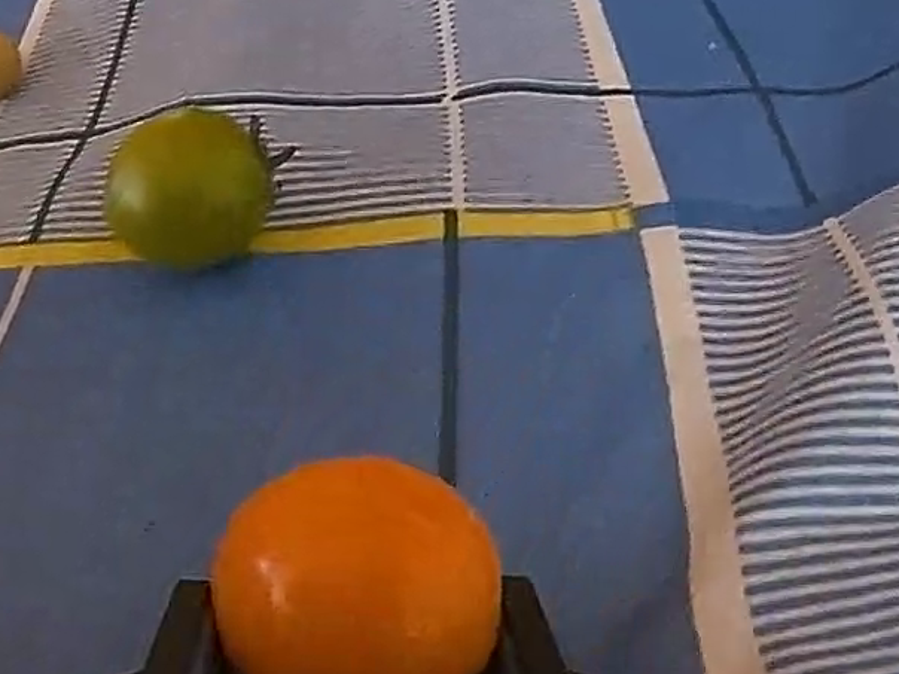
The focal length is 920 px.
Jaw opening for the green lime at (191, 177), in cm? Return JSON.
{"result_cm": 3.2}
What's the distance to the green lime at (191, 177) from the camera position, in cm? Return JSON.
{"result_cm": 16.8}
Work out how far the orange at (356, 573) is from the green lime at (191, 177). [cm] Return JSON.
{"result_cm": 9.3}
